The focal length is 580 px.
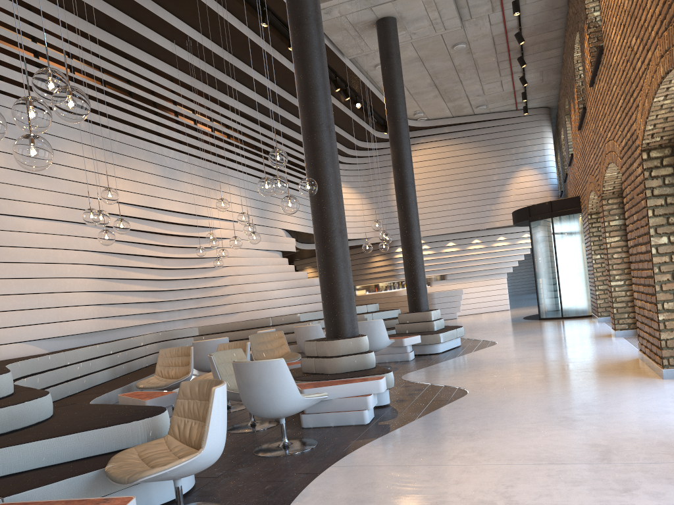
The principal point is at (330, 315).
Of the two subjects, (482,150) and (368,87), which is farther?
(482,150)

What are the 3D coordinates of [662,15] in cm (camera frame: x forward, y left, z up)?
(420, -240, 217)

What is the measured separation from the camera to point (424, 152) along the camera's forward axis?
18114mm

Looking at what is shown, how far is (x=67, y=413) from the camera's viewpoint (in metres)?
4.23

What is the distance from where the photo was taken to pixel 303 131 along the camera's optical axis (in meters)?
6.38

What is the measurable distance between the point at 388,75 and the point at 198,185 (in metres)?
3.92

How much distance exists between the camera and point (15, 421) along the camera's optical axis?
147 inches

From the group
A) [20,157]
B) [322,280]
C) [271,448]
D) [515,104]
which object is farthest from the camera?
[515,104]

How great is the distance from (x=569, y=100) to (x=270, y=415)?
12170 mm

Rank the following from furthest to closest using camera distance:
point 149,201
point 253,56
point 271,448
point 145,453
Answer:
1. point 253,56
2. point 149,201
3. point 271,448
4. point 145,453

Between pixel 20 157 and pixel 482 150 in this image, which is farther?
pixel 482 150

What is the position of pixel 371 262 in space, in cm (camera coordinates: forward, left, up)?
(1984, -141, 182)

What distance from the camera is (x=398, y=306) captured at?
19380 millimetres

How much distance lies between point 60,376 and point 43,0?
15.8 feet

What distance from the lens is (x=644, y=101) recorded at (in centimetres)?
514

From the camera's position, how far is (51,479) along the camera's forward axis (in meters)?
3.15

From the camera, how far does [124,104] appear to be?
864 centimetres

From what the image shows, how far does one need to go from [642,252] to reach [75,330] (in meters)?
6.68

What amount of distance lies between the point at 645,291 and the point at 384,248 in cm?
416

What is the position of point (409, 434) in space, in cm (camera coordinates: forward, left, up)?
(465, -63, -96)

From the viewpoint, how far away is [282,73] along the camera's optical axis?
11752 millimetres

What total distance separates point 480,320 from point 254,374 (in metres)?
12.9

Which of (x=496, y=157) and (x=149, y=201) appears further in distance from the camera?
(x=496, y=157)
